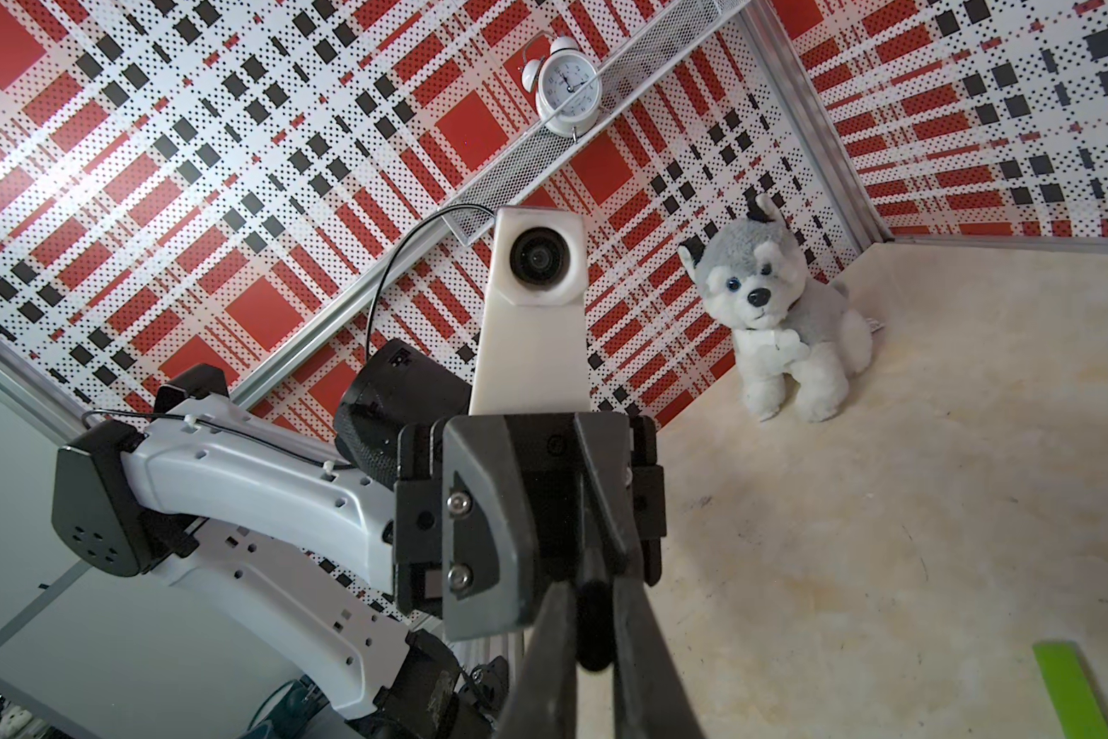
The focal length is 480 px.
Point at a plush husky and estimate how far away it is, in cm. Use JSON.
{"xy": [800, 333], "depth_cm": 50.2}
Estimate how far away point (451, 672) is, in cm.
44.4
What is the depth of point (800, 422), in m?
0.546
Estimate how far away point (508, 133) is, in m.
0.648
